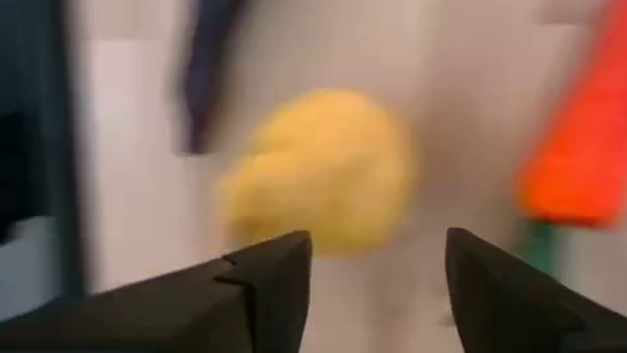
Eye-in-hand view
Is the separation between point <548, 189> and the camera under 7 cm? No
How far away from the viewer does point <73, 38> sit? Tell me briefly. The camera is separated from point <73, 38> by 24.0 cm.
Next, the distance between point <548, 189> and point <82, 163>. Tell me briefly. Straight-line distance, point <548, 189> to point <82, 163>: 24.1 cm.
